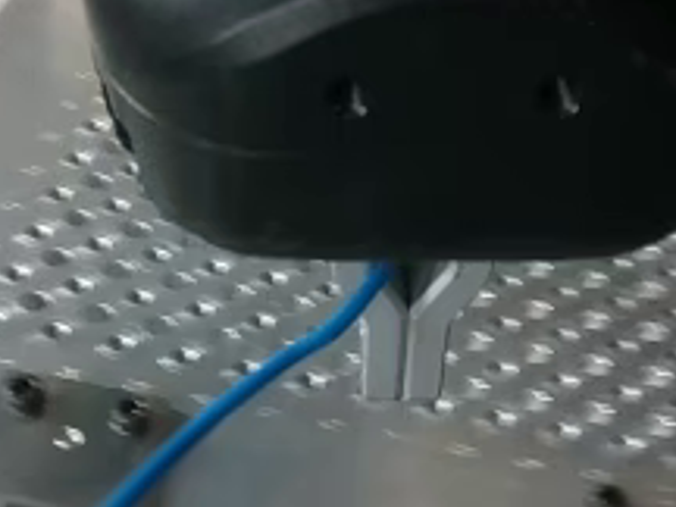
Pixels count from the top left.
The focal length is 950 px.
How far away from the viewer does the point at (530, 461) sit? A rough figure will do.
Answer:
Around 11 in.
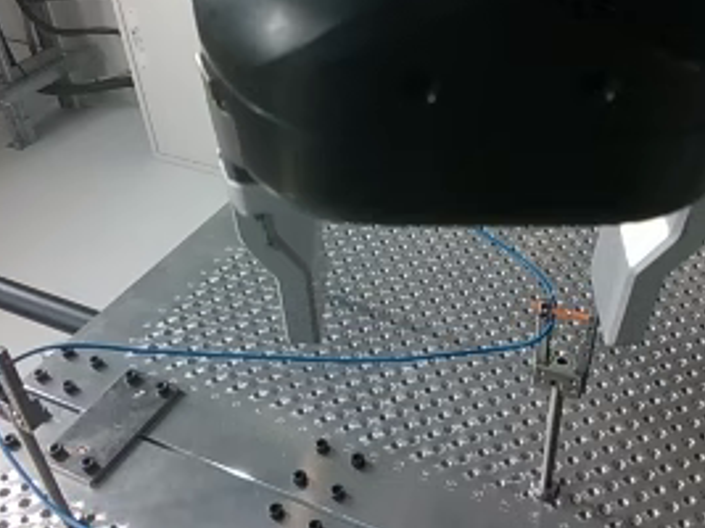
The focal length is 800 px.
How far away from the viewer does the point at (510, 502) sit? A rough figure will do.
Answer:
Around 21 in.
